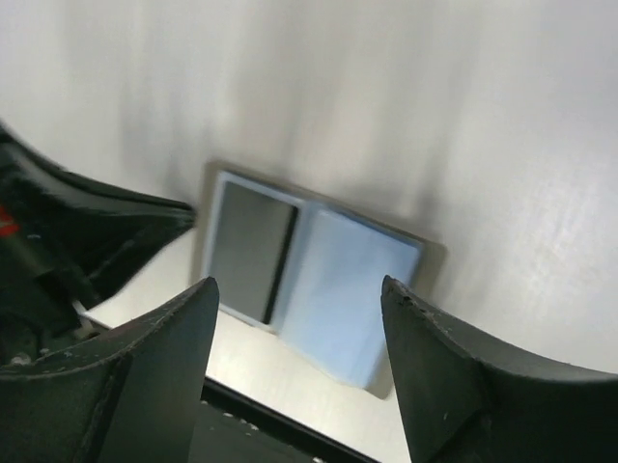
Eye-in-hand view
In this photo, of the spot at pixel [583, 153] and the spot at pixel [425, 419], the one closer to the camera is the spot at pixel [425, 419].
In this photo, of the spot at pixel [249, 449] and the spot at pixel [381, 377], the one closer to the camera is the spot at pixel [381, 377].
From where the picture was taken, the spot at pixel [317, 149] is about 0.223 m away.
